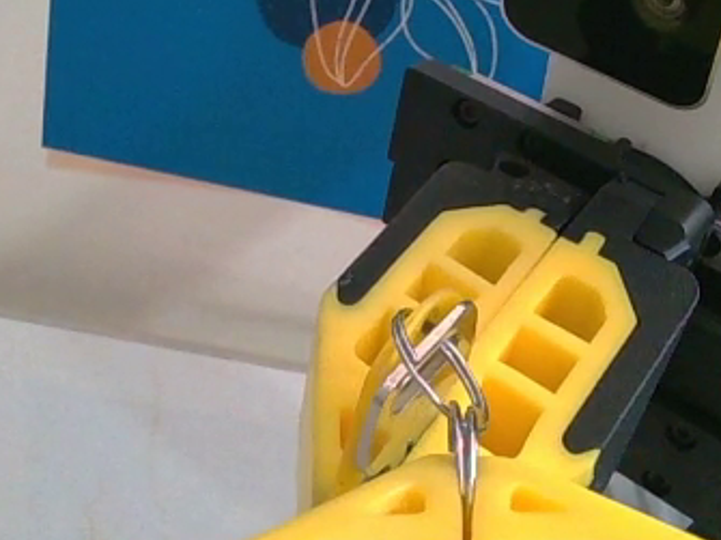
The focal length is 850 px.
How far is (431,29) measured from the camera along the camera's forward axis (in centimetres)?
64.9

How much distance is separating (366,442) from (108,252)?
2.247ft

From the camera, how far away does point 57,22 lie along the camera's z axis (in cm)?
67.2

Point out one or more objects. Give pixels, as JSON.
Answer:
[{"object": "thin wire split ring", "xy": [465, 431]}]

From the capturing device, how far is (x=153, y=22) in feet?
2.183

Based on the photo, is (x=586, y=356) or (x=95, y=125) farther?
(x=95, y=125)

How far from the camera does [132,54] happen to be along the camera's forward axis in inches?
26.77

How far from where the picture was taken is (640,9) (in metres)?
0.128

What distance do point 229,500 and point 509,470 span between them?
549mm

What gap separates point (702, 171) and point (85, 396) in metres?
0.588

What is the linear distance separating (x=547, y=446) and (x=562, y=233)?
1.52 inches

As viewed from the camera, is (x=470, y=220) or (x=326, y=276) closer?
(x=470, y=220)

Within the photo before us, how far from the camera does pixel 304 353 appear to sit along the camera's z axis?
80.9cm

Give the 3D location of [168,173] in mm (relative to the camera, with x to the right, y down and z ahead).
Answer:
(-159, -83, 729)

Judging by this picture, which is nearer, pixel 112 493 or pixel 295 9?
pixel 112 493

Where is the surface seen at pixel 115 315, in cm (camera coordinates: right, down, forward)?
(-21.9, 3.9, 80.1)

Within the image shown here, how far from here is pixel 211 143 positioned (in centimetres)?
71.1

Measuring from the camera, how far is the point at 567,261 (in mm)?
140
